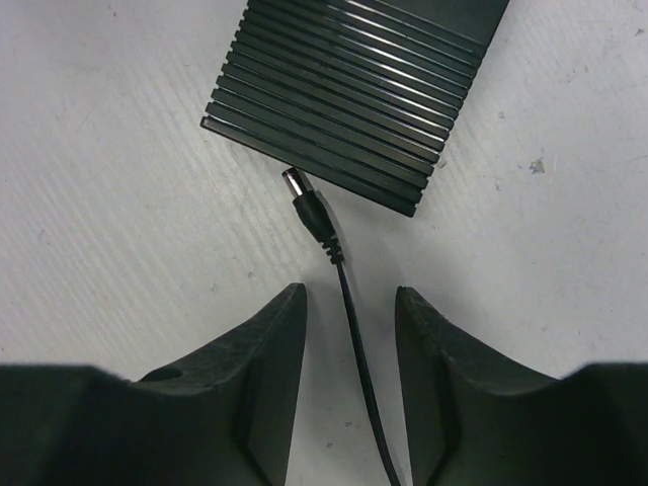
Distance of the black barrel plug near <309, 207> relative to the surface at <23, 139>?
Measured in 3D, the distance from the surface at <23, 139> to the black barrel plug near <309, 207> is 10.5 centimetres.
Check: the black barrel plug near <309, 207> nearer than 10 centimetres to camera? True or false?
False
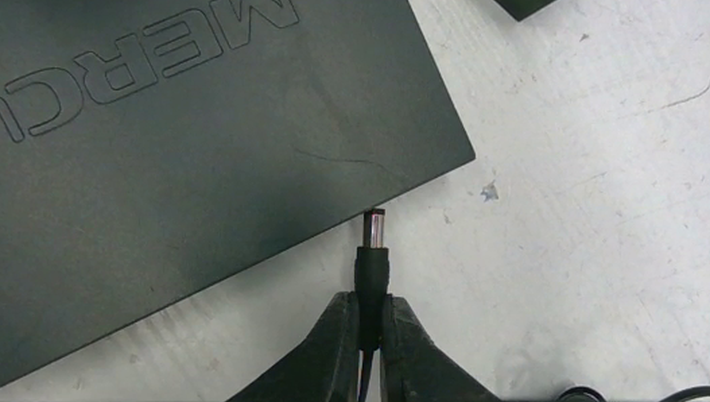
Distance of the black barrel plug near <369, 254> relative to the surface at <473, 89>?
Measured in 3D, the distance from the surface at <473, 89> to the black barrel plug near <369, 254> is 5.6 centimetres.
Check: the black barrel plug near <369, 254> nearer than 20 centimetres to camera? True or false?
True
